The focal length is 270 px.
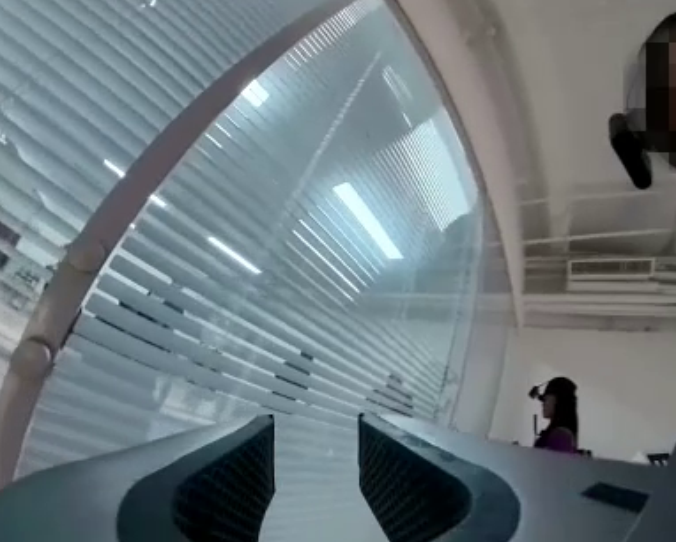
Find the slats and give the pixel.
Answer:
(193, 317)

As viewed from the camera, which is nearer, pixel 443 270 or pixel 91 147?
pixel 91 147

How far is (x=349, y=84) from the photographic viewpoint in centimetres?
42.0

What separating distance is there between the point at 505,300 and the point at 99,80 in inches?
74.36

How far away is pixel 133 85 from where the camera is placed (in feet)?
0.565

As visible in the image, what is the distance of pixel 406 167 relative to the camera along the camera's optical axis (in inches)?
22.00

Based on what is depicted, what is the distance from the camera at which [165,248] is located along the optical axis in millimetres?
204

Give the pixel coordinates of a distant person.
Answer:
(558, 417)

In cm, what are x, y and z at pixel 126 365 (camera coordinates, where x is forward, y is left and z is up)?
(17.1, 17.1, -7.6)

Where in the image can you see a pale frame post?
[52,317]

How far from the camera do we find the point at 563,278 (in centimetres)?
216.5

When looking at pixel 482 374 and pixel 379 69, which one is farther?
pixel 482 374

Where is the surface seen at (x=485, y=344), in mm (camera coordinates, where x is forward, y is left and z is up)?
(1126, -681, -326)

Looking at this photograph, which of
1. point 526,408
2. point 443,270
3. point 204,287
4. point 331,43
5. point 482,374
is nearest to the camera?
point 204,287

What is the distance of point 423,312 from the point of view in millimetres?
617

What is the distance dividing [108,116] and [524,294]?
301.0 centimetres

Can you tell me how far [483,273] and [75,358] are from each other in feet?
4.046

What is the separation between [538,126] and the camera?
145.9cm

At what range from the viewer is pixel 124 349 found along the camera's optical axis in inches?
6.77

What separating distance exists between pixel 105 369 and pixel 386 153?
0.537m
